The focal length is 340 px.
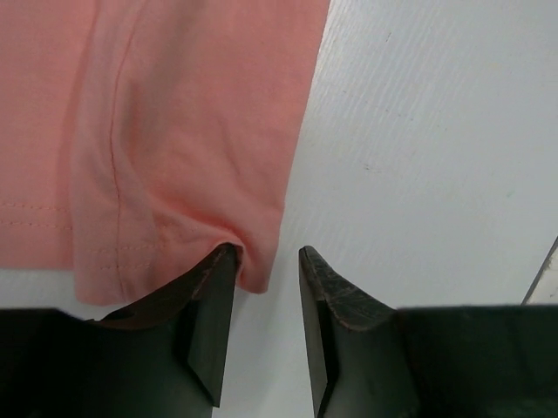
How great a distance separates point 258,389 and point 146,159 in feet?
0.435

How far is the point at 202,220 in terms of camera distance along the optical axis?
14.5 centimetres

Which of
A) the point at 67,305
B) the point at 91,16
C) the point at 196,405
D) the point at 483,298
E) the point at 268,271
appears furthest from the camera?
the point at 483,298

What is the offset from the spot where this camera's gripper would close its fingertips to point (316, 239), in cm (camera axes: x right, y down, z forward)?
(2.3, -0.3, 2.4)

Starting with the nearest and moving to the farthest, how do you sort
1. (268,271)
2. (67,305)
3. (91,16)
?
(91,16), (67,305), (268,271)

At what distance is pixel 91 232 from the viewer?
0.418 ft

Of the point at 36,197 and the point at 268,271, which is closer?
the point at 36,197

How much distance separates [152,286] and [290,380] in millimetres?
98

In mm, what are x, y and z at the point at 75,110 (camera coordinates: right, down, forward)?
(-73, -37, 120)

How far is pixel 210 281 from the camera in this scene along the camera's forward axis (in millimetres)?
101

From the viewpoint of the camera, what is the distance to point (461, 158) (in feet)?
0.651

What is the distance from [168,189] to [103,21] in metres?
0.062

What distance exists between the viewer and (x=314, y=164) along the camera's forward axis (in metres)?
0.163

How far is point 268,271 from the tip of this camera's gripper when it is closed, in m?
0.017

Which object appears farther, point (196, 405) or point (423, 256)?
point (423, 256)

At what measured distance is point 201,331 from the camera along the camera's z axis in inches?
3.51

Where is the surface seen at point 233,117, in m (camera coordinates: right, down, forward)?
(-0.020, -0.040, 0.140)

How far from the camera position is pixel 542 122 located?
218mm

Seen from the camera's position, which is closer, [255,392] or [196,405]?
[196,405]

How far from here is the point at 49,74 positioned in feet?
0.378

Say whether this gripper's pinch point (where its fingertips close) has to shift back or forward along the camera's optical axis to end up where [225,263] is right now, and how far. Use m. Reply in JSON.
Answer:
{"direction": "back", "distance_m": 0.025}

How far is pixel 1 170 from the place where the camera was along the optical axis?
11.7 cm

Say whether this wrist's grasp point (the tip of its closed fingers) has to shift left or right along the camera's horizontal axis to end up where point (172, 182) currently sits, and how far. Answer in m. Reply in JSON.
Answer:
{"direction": "left", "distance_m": 0.038}

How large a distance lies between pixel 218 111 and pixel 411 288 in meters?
0.154

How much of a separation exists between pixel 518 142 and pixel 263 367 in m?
0.207

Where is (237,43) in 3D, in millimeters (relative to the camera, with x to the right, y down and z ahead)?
(-17, -68, 135)

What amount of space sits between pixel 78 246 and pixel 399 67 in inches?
6.50
